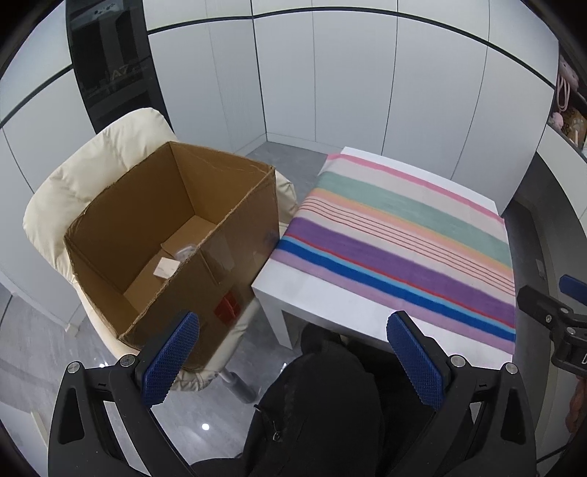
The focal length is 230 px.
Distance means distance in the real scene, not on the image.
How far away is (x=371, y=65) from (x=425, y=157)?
619 mm

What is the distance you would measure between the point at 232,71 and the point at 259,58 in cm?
25.7

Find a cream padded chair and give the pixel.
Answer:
[73, 184]

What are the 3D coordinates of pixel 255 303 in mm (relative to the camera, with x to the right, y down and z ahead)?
(-72, 111, 432)

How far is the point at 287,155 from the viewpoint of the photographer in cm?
149.9

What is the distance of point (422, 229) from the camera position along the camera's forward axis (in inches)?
17.34

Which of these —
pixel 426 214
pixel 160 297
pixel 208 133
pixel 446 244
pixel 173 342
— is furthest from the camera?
pixel 208 133

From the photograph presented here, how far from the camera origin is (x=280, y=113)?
1405 millimetres

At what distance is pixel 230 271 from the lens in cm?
30.6

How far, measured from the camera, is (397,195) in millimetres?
511

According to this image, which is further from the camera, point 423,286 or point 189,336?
point 423,286

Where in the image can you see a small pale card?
(165,267)

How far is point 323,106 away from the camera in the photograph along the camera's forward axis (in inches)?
47.52

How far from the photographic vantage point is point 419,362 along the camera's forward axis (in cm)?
7.1

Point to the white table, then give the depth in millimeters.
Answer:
(330, 297), 362 millimeters

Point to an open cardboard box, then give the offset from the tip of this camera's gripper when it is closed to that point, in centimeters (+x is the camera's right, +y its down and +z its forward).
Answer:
(172, 235), offset (-29.4, -6.5, 37.0)

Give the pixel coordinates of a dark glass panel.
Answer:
(110, 62)

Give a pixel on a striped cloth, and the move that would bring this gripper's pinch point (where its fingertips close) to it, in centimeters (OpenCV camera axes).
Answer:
(400, 235), offset (22.7, -6.1, 30.4)

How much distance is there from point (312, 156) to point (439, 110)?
903 millimetres

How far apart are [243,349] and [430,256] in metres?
0.668

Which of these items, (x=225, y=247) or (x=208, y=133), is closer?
(x=225, y=247)

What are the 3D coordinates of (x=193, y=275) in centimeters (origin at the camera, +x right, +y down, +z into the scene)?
(-10.8, 3.0, 22.8)

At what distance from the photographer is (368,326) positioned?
1.076 ft
